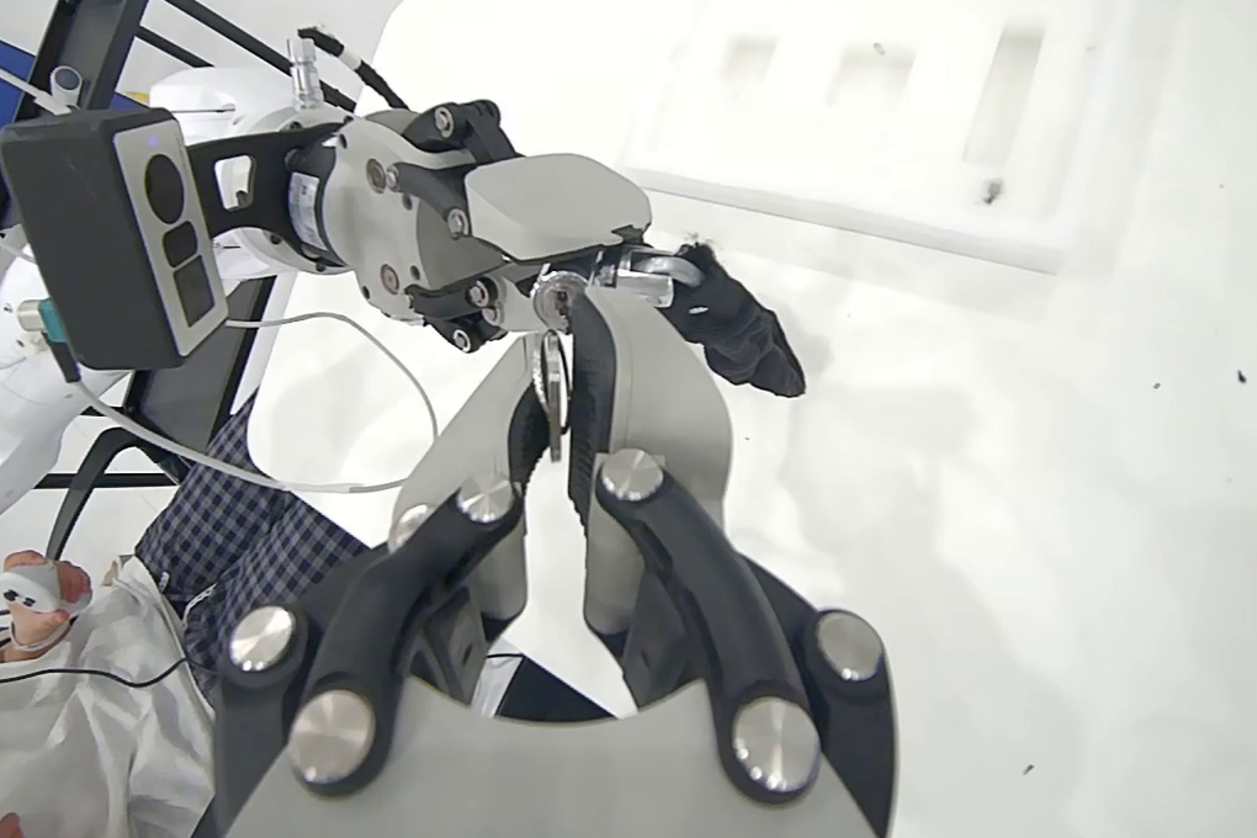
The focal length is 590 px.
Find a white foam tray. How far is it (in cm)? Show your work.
Location: (905, 88)
Endpoints: (684, 23), (1106, 112)
Span in the image = √((1106 - 684)² + (112 - 23)²) = 431 px
Actual span ≈ 29.8 cm
Distance from the camera = focal length × actual span / span in the image = 590 × 29.8 / 431 = 40.8 cm
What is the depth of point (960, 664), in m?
0.35
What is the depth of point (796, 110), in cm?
42.4
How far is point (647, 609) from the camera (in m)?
0.08
